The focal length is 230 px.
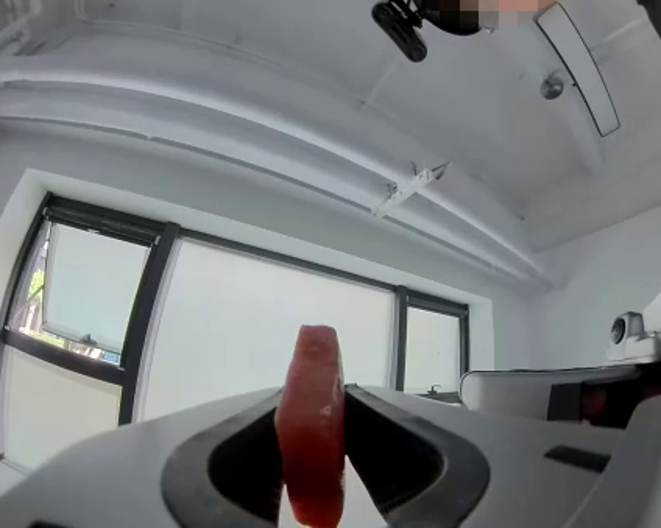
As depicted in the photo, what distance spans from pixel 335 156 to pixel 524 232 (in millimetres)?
2841

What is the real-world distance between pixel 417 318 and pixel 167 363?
1780 millimetres

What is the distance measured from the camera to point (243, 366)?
1218 millimetres

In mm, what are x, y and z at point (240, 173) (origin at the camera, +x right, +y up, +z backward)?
(-457, 470, -1123)

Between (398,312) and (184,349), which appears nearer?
(184,349)

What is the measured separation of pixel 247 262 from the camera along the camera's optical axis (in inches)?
55.03

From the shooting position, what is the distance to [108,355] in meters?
0.956

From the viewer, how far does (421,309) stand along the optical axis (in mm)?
1872

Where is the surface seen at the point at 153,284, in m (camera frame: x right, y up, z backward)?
(-0.917, -0.099, -1.036)

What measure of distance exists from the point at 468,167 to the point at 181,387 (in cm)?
295.0

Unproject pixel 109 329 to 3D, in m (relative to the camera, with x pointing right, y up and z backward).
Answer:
(-1.252, -0.364, -0.996)

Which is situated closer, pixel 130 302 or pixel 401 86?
pixel 130 302

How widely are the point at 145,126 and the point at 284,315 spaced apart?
1.222 m

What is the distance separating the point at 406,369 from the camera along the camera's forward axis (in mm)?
1670

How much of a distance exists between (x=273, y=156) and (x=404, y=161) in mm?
573

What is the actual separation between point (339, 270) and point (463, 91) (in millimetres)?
1658

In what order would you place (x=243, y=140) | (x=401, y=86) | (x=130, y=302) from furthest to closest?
(x=401, y=86), (x=130, y=302), (x=243, y=140)

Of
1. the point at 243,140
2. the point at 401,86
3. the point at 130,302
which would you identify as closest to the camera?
the point at 243,140

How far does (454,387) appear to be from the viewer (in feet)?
6.142

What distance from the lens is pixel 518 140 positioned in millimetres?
1689

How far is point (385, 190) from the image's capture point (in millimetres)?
1159

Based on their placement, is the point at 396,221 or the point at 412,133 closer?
the point at 396,221

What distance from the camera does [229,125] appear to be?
83.9 centimetres
